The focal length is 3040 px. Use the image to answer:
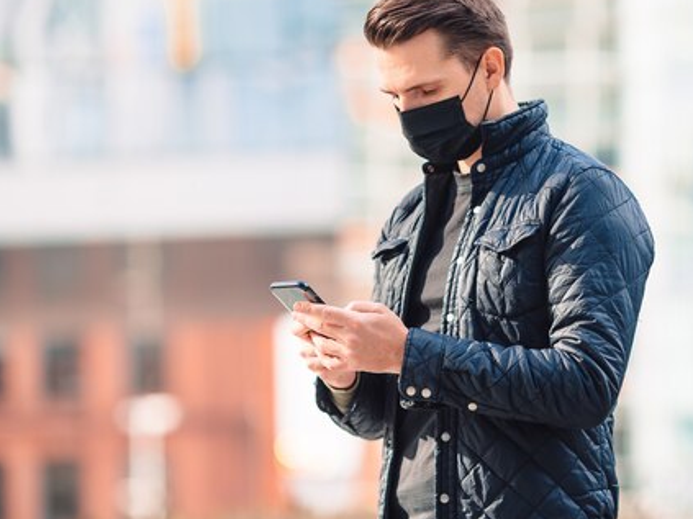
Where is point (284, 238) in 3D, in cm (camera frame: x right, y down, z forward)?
(-63, -22, 3072)

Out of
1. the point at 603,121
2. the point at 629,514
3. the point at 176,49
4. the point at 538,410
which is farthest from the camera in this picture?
the point at 176,49

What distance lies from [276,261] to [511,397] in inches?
1051

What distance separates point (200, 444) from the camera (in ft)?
106

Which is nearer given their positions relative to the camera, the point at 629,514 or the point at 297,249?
the point at 629,514

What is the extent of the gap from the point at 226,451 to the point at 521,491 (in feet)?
90.8

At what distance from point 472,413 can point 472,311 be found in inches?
6.1

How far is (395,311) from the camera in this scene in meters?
4.85

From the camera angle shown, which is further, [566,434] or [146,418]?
[146,418]

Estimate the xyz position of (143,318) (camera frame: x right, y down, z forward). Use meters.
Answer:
(-2.14, 0.62, 32.03)

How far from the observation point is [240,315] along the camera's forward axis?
32.3m

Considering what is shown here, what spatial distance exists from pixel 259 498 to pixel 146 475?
237 cm

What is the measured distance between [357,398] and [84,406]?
28737mm

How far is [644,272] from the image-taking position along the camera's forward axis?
4.62 meters

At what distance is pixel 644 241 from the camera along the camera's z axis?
4650 millimetres

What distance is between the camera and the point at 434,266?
4.84 m

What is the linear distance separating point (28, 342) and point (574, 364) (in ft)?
96.2

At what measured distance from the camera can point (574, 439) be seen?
460 cm

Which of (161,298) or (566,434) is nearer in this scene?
(566,434)

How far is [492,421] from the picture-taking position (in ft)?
15.0

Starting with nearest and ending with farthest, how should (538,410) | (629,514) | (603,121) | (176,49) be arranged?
(538,410)
(629,514)
(603,121)
(176,49)

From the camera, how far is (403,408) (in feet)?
15.8

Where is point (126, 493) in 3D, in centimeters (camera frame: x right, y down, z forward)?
(-239, 255, 3311)
